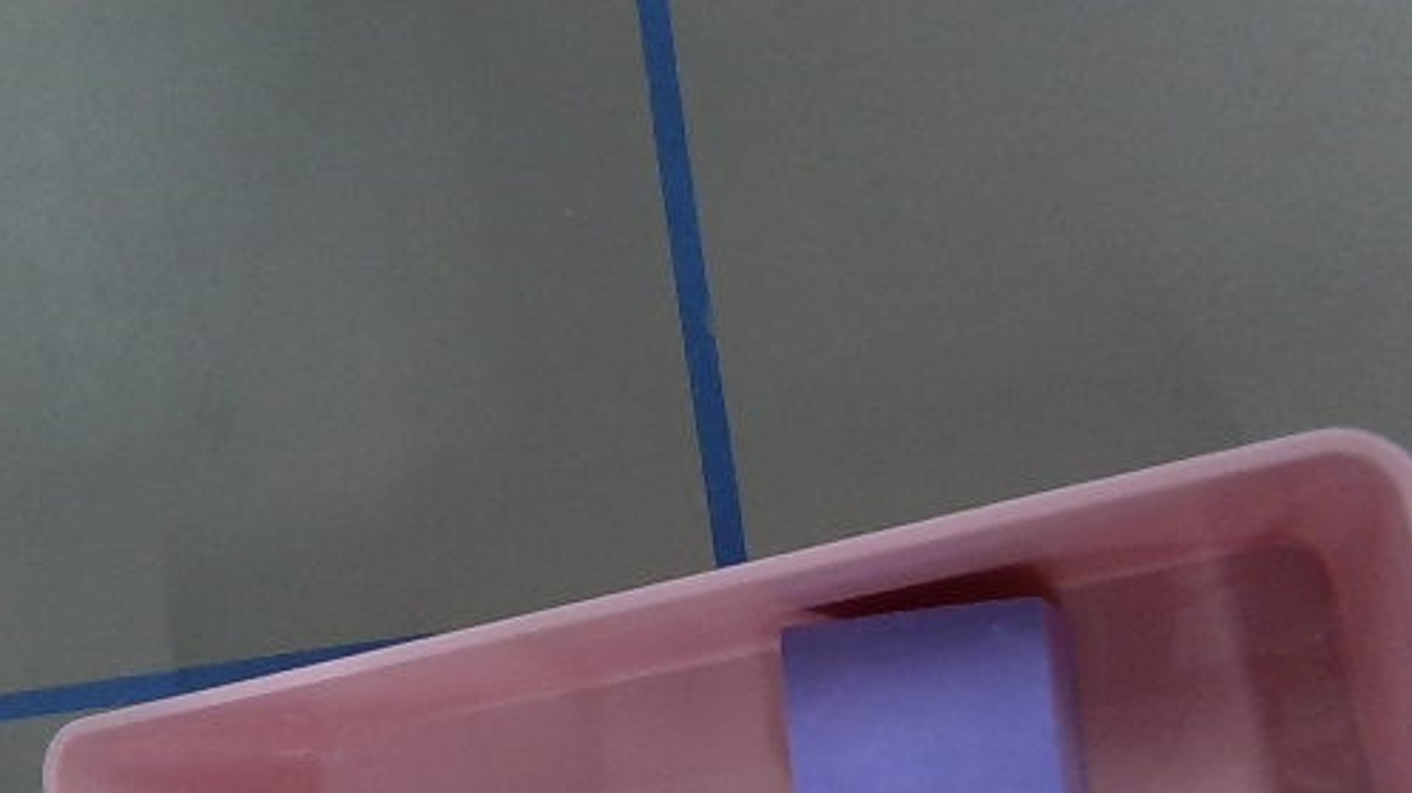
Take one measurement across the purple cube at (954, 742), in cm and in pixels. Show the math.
Physical size ~ 6.4 cm
Opposite edges: (791, 758), (1073, 732)
Apparent size = sqrt((1073 - 791)**2 + (758 - 732)**2) = 283 px
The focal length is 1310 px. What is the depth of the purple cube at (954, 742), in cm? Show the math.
Distance = focal length * physical size / apparent size = 1310 * 6.4 / 283 = 29.6 cm
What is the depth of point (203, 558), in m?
0.456
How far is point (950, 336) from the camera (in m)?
0.362
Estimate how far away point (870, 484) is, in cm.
36.8
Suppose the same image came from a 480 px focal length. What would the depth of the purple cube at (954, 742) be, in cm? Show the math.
Distance = focal length * physical size / apparent size = 480 * 6.4 / 283 = 10.9 cm
